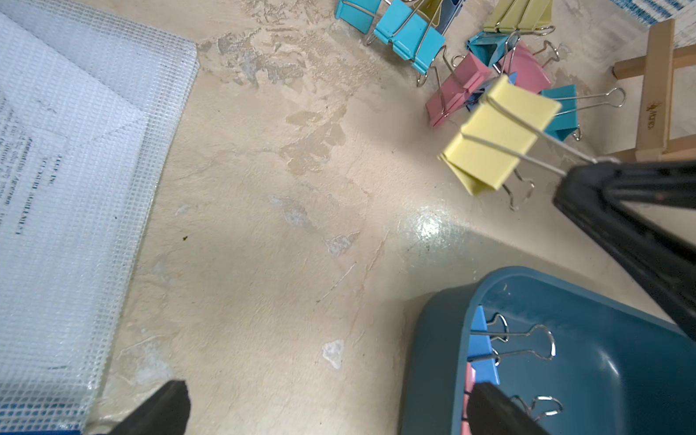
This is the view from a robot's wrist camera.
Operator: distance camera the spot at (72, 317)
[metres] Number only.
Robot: 0.146
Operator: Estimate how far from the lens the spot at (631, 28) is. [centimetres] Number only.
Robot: 46.6
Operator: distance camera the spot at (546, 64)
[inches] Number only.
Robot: 14.2
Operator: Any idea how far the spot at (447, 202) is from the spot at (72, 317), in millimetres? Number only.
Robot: 264
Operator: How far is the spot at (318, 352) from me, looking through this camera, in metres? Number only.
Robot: 0.191
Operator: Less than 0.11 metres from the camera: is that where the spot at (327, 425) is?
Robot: no
